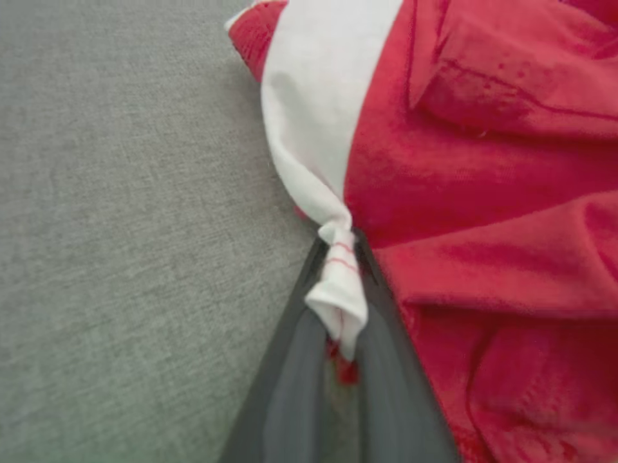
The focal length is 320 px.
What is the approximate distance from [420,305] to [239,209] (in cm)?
6.3

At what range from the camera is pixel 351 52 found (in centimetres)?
7.9

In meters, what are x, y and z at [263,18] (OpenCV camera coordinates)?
(-0.016, -0.076, 0.109)

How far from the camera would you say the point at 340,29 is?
0.081m

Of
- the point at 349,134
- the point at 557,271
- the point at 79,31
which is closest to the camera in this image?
the point at 557,271

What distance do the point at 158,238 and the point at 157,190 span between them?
0.018 meters

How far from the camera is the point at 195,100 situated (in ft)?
0.428

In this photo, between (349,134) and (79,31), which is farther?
(79,31)

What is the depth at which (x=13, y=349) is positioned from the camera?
0.239 ft

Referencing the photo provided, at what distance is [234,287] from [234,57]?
0.124 m

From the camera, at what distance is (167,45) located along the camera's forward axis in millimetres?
151

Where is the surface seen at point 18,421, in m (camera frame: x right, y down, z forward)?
(-0.061, 0.040, 0.066)

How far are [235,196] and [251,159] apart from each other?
0.061ft

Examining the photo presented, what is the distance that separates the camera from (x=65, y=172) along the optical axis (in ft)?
0.328

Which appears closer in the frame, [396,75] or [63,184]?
[396,75]

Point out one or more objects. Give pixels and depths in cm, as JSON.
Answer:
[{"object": "garment", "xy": [498, 193], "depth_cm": 7.3}]

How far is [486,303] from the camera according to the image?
69 millimetres

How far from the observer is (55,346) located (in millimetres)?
75
